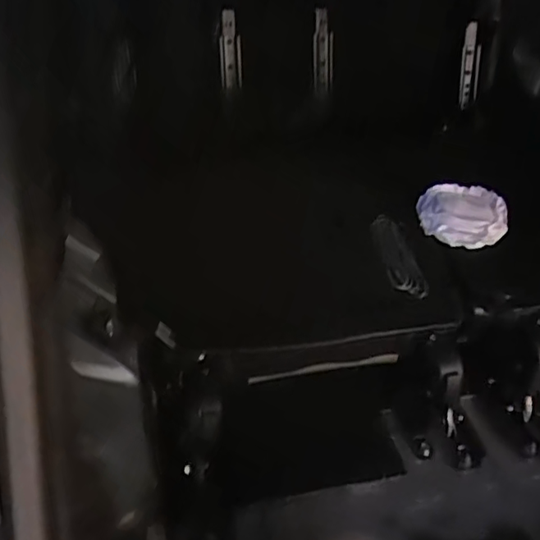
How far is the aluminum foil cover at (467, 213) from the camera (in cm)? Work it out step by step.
Edge pixels: (417, 215), (507, 215)
True size ≈ 16.5 cm
Size in the image = 507 - 417 = 90 px
Focal length ≈ 580 px
Depth = focal length · true size / size in the image = 580 · 16.5 / 90 = 106.3 cm
